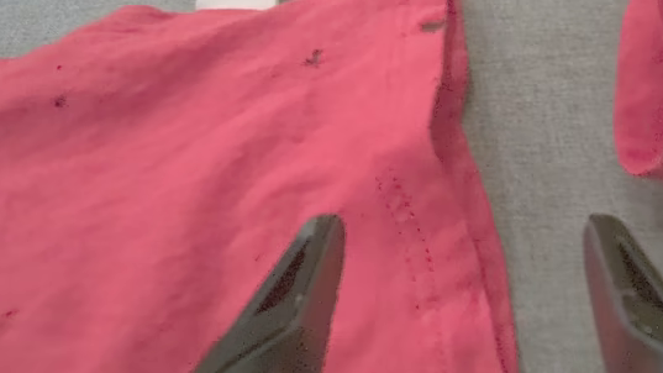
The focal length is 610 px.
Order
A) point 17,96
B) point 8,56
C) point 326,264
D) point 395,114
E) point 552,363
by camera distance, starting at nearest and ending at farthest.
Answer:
1. point 326,264
2. point 552,363
3. point 395,114
4. point 17,96
5. point 8,56

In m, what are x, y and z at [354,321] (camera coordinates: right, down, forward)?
(0.006, 0.031, 0.142)

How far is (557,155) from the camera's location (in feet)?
0.52

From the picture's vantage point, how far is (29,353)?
0.16m

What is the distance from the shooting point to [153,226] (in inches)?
6.59

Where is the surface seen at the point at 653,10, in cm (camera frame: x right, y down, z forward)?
(7.8, -4.3, 13.6)

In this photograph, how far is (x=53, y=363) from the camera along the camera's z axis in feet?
0.51

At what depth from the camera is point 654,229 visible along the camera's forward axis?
13.9 centimetres

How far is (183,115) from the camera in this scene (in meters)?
0.19

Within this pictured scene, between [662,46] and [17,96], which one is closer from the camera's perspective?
[662,46]

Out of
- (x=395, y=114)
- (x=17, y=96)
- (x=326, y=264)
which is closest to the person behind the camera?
(x=326, y=264)

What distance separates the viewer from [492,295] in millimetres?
139

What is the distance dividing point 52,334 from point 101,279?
0.02 metres

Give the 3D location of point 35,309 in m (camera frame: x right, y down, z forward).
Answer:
(-0.071, 0.030, 0.165)

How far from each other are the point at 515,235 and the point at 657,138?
4.1 centimetres

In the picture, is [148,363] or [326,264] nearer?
[326,264]

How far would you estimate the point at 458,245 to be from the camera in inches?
5.60

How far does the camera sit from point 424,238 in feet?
0.48

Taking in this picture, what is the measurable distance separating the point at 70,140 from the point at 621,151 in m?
0.15

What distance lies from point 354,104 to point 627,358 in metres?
0.11

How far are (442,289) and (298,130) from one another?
0.06 metres

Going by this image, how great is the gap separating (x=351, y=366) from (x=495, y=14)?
12.3 centimetres

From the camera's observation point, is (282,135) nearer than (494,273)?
No
